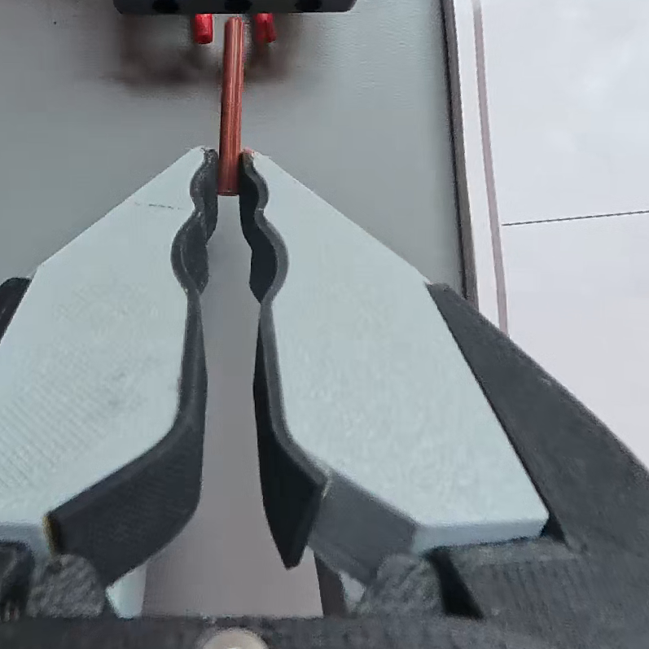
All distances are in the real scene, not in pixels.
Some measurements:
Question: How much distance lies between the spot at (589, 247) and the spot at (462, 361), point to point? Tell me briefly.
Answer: Best guess: 4.3 inches.

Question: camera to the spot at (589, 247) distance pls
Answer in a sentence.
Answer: That's 7.2 inches.

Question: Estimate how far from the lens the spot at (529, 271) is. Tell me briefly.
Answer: Depth: 7.1 inches.

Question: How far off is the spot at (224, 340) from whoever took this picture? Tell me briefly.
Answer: 6.7 inches or so.

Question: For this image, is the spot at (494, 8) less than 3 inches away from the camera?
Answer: No

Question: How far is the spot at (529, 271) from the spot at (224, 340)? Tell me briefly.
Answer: ~3.2 inches

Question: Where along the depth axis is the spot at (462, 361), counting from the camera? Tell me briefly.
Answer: Roughly 3.5 inches from the viewpoint.

